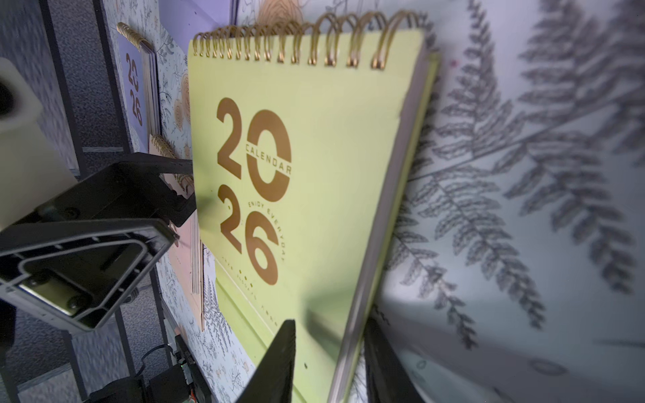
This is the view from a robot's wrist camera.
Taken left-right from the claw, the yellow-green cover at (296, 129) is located 0.5 inches left.
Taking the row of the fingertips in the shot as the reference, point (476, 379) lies below it.
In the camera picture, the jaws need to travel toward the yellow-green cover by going up.
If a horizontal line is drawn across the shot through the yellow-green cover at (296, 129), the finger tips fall below it.
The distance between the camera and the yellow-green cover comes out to 3.4 inches.
